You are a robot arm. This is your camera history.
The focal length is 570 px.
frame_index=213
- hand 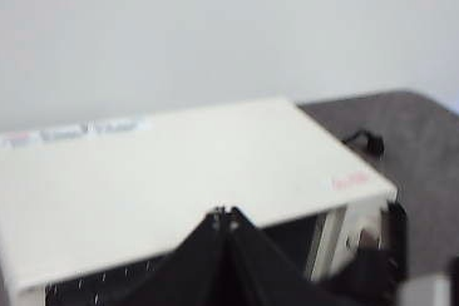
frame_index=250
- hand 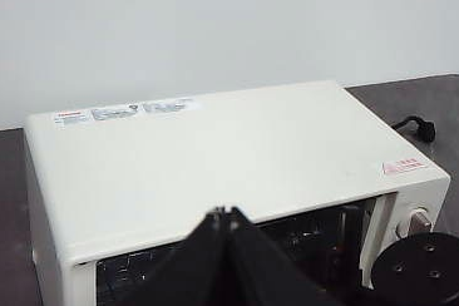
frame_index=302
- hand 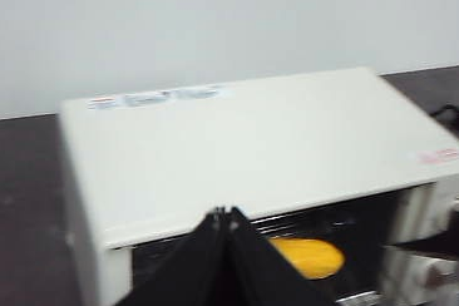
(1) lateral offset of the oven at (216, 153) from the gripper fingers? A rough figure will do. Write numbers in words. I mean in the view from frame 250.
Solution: one centimetre left
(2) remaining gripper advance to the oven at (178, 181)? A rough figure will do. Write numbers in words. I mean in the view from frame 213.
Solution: thirty-six centimetres
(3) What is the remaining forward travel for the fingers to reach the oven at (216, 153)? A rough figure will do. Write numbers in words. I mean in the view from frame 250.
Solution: thirty-eight centimetres
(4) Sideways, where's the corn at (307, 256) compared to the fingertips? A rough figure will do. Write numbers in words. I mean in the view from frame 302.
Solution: eight centimetres right
